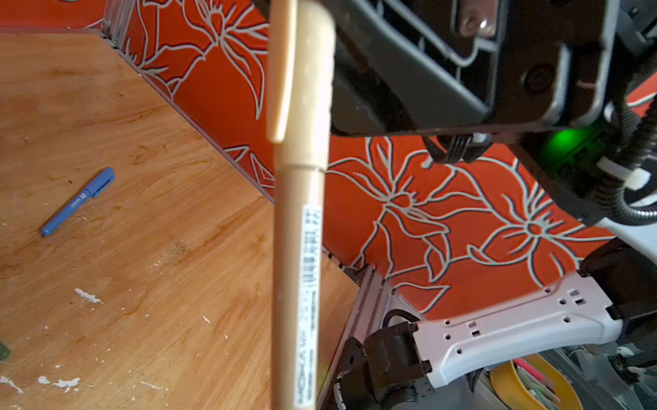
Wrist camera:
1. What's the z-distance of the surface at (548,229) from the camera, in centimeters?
65.2cm
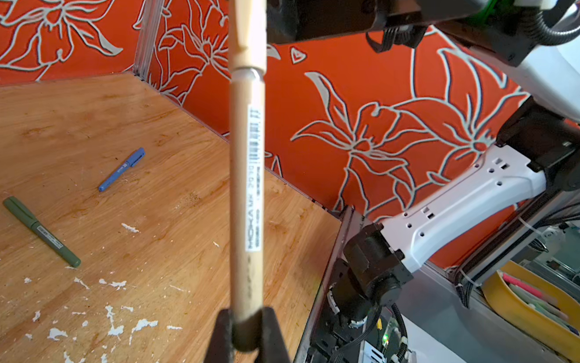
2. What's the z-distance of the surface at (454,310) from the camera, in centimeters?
69.6cm
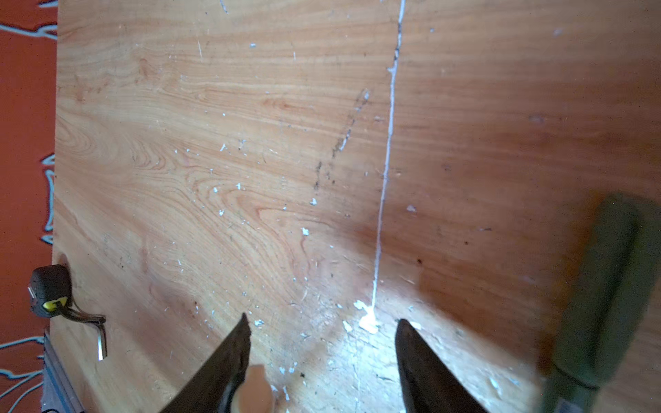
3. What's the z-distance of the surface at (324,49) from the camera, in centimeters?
13.2cm
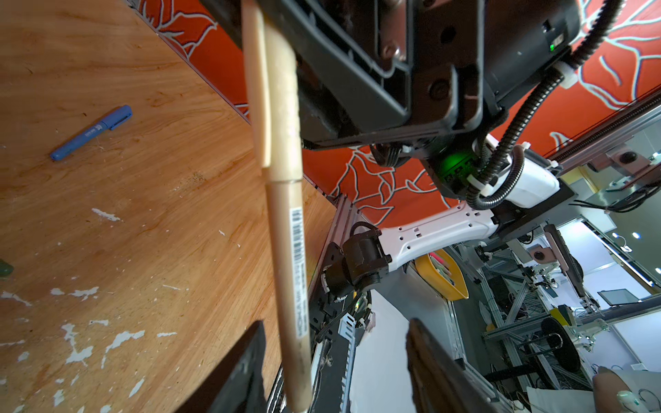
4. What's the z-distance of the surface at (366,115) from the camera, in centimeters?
9.2cm
